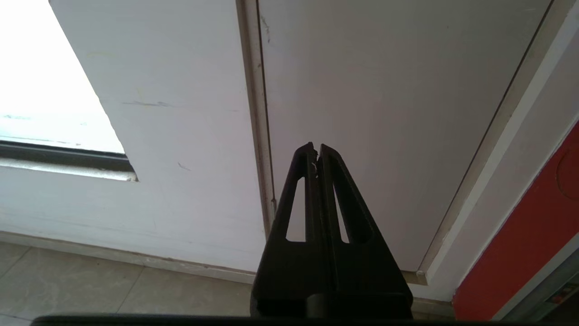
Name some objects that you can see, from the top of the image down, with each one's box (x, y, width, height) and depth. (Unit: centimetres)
white door: [260, 0, 288, 271], 61.9 cm
window: [0, 0, 124, 154], 87.6 cm
white door: [0, 0, 265, 271], 66.4 cm

